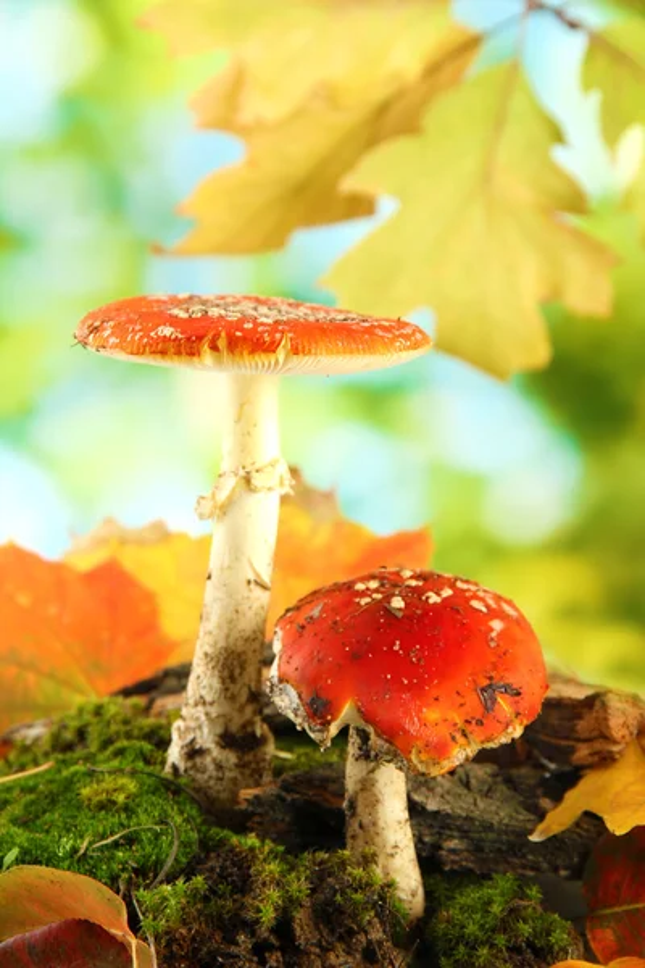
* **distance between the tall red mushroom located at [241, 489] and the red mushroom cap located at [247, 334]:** 2.9 inches
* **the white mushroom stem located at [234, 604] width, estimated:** 0.7 inches
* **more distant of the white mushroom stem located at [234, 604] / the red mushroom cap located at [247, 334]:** the white mushroom stem
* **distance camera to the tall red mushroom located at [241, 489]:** 17.4 inches
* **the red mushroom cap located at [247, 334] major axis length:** 3.5 inches
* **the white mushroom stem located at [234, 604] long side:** 5.0 inches
